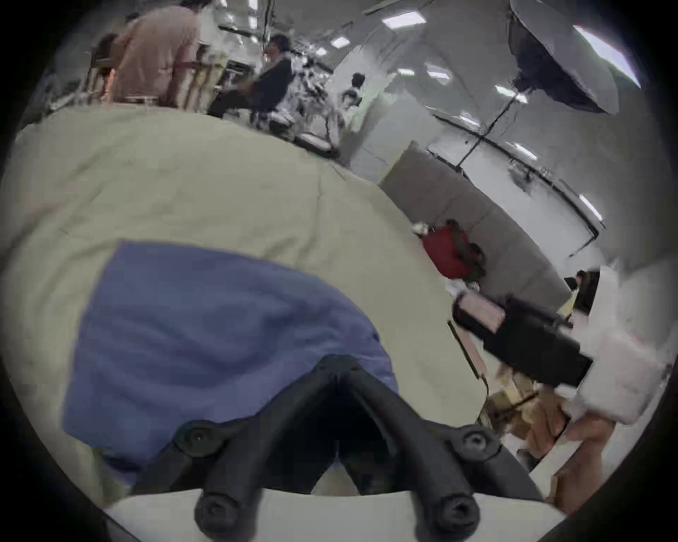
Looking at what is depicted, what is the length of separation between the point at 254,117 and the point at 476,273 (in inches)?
147.10

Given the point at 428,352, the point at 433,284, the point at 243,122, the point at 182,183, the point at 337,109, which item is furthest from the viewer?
the point at 243,122

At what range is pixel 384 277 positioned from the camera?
0.39 metres

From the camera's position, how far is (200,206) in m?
0.22

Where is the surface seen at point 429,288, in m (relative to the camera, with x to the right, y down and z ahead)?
(0.239, 0.046, 0.502)

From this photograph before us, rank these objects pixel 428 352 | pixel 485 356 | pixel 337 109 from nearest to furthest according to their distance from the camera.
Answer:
pixel 428 352, pixel 485 356, pixel 337 109

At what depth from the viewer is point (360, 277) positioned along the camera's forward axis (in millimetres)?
338

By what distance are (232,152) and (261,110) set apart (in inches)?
64.81

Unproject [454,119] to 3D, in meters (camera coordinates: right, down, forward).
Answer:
(4.375, -5.805, 5.397)

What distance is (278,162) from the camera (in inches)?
19.43

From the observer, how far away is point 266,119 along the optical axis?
2.58 meters

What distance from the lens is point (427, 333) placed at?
34.7 cm

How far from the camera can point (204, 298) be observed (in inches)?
5.35

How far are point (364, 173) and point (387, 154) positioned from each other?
19.85 inches

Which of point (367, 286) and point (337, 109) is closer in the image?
point (367, 286)

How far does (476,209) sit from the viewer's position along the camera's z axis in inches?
27.77

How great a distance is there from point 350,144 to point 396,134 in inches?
31.46

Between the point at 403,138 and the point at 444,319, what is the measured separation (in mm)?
3275

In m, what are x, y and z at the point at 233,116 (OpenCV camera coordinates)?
(-1.804, -2.630, 2.430)

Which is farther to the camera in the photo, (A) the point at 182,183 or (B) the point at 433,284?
(B) the point at 433,284

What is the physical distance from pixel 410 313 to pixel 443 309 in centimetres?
18.2

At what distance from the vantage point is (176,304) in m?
0.12

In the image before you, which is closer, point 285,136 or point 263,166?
point 263,166
